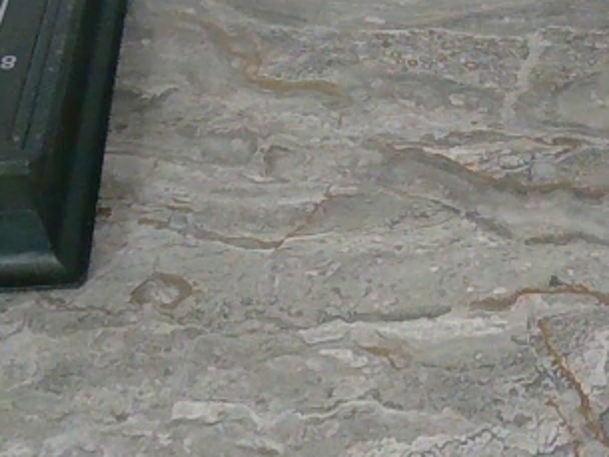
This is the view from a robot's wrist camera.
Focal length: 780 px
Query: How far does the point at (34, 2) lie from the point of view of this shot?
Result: Approximately 21.8 centimeters.
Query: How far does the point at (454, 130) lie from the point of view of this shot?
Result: Approximately 24.6 centimeters.
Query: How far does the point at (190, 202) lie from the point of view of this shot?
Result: Approximately 22.4 centimeters.
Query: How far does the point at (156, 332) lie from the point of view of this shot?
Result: Approximately 19.5 centimeters.
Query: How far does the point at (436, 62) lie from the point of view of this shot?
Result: Approximately 27.2 centimeters.
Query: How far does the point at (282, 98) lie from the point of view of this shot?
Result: Approximately 25.6 centimeters.
